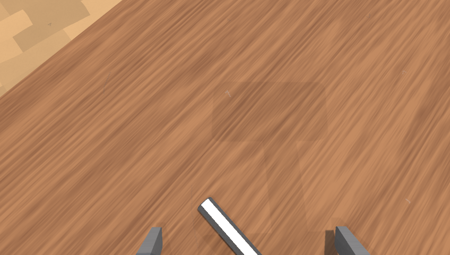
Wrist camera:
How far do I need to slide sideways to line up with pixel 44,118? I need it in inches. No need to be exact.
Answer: 4 inches left
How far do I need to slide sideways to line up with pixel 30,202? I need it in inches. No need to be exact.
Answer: 4 inches left
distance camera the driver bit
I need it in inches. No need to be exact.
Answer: 6 inches
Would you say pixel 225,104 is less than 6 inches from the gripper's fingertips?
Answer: yes
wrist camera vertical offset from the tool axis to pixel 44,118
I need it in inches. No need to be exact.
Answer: 2 inches up
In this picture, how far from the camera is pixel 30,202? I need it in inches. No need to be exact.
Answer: 6 inches
